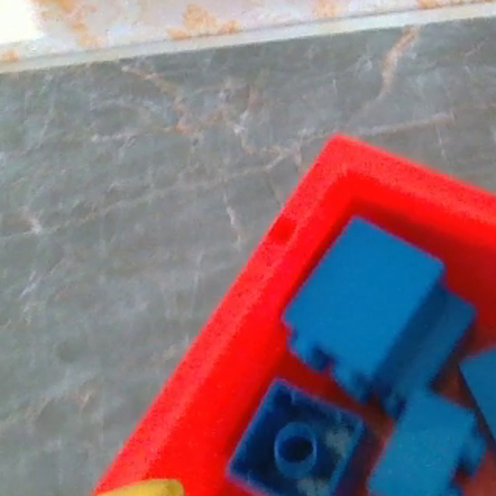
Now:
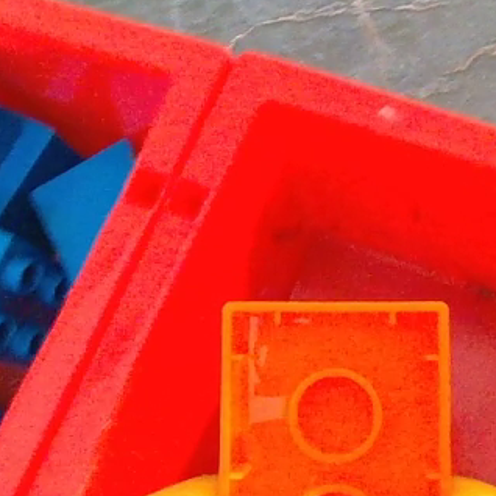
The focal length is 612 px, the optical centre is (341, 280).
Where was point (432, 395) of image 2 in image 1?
out of view
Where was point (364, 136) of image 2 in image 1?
out of view
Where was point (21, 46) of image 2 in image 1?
out of view
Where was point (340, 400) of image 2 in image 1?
out of view
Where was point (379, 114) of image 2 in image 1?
out of view
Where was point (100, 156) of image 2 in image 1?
out of view
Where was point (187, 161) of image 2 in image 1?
out of view
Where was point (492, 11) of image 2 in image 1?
out of view
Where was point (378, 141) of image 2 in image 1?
out of view
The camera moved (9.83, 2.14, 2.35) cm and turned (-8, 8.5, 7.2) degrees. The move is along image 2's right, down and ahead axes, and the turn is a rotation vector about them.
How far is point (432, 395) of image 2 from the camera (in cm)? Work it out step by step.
Match in image 1: out of view, so can't triangulate
Estimated depth ≈ 8.5 cm
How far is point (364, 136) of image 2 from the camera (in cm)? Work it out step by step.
Match in image 1: out of view, so can't triangulate
Estimated depth ≈ 12.2 cm
